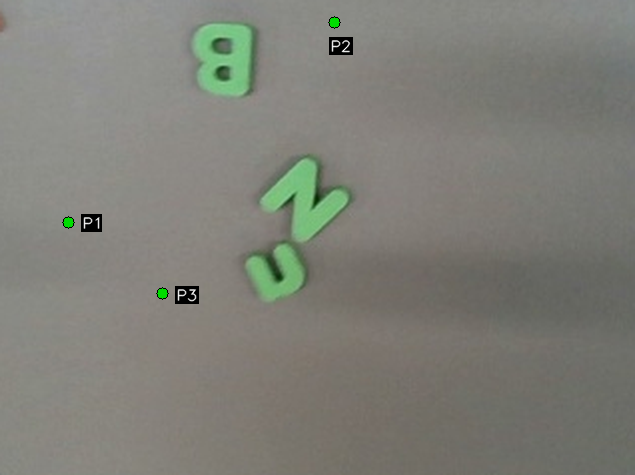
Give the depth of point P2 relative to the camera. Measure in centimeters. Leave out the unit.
33.9
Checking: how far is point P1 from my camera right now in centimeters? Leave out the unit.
36.9
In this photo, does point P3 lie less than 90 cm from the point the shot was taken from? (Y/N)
Y.
